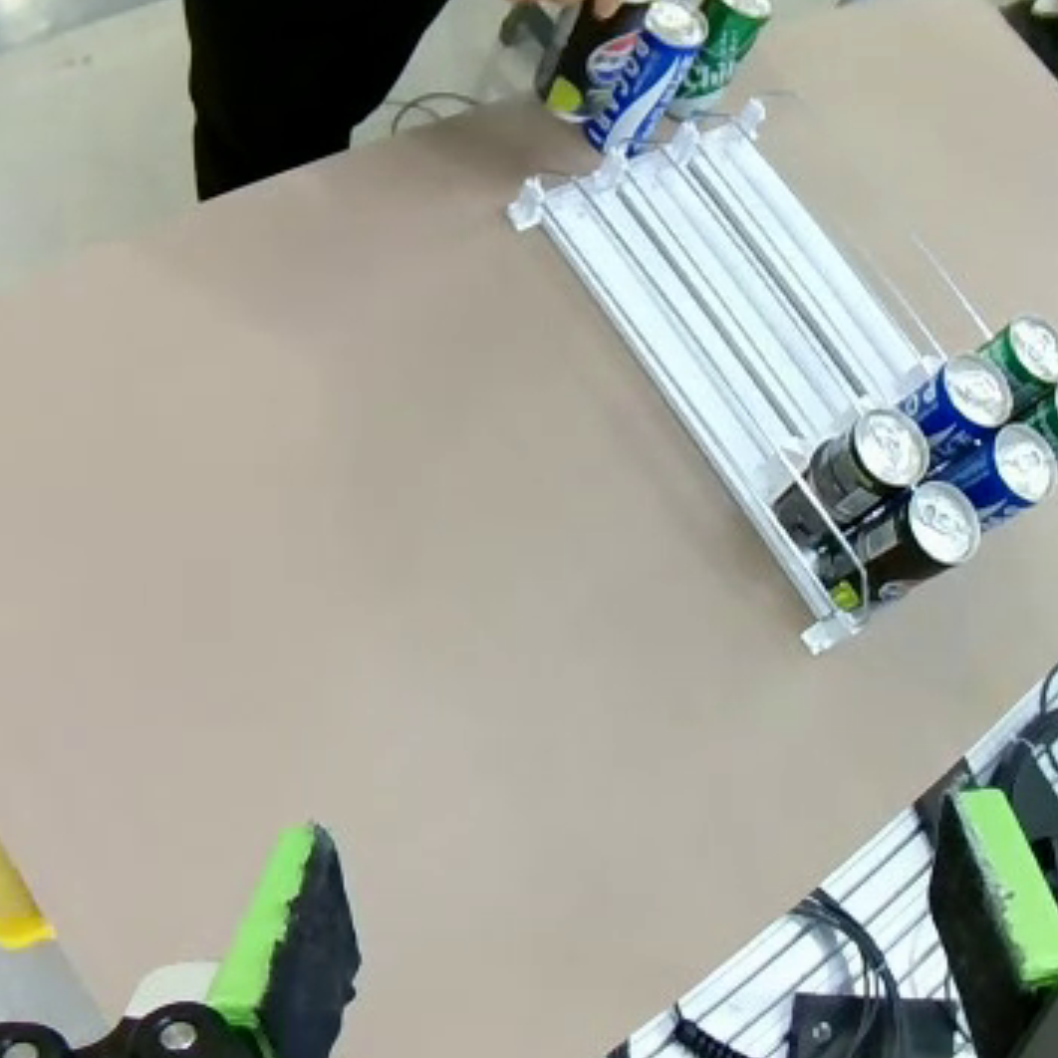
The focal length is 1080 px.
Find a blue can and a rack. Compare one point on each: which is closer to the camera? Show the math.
Blue can: at (960, 404), depth ≈ 63.4 cm
Rack: at (754, 324), depth ≈ 77.9 cm
Depths: 63.4 < 77.9
Closer: blue can
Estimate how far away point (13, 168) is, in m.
1.601
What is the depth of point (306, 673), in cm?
60.4
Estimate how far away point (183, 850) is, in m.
0.550
